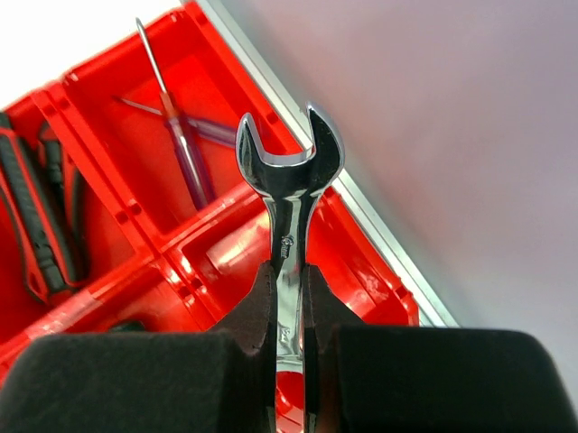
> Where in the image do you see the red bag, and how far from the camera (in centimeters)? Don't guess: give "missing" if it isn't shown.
missing
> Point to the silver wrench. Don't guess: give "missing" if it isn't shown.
(289, 175)
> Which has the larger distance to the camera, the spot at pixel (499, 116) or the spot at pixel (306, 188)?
The spot at pixel (499, 116)
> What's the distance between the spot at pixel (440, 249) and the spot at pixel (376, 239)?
~6.5 cm
